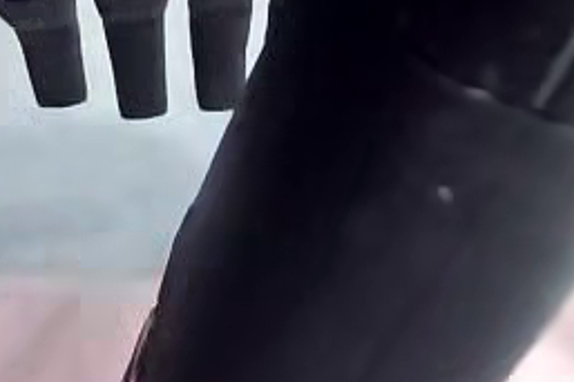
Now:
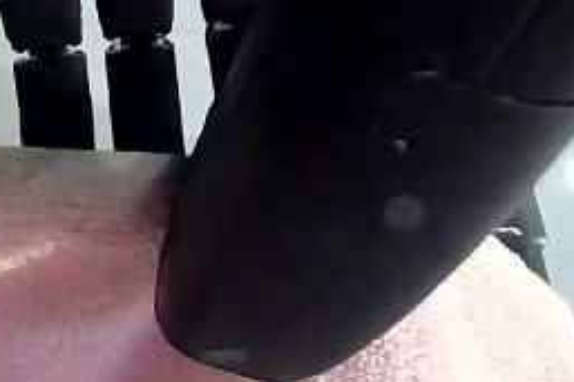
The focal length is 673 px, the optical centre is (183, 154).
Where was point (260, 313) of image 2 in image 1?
on the gripper
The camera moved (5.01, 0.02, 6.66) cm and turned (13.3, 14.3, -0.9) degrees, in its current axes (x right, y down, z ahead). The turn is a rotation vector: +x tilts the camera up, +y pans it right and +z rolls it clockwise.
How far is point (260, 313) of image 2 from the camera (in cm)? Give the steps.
Same point in image 1: it moves with the camera, so can't triangulate
Estimated depth: about 7.3 cm
